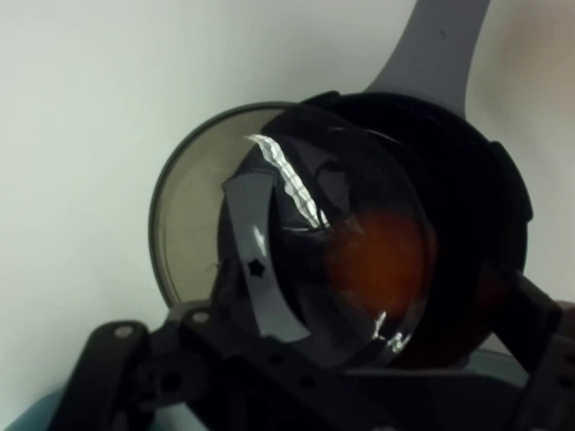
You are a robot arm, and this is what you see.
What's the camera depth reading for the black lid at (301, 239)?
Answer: 162 millimeters
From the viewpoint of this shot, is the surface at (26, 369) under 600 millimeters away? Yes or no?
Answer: yes
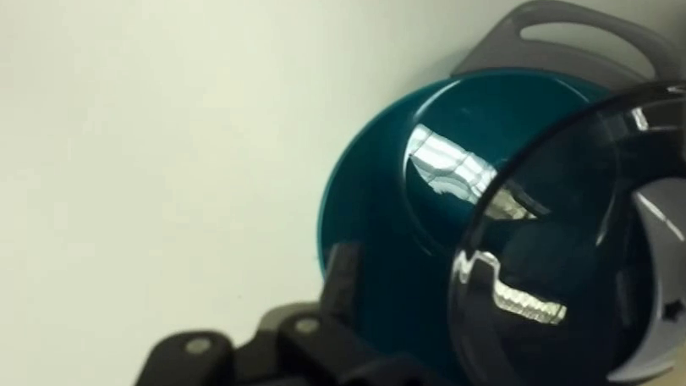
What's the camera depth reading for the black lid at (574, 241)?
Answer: 167 millimeters
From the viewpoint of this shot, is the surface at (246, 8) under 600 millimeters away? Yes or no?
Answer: yes
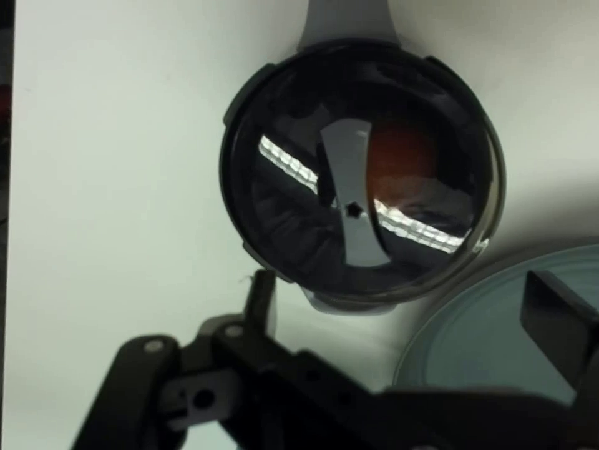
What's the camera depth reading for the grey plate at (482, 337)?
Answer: 324 millimeters
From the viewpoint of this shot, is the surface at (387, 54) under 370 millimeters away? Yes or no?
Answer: yes
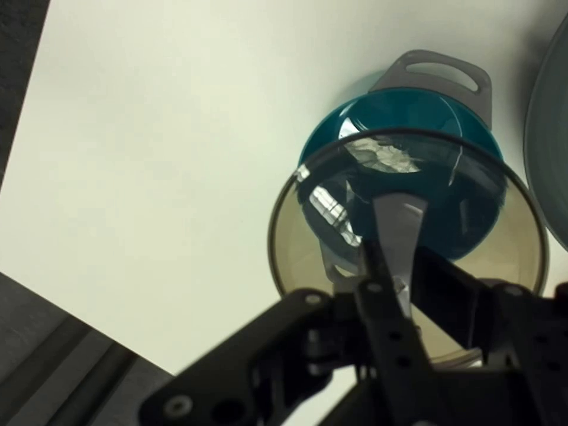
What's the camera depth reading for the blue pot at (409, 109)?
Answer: 211 millimeters
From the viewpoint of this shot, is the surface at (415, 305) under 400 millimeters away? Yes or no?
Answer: yes
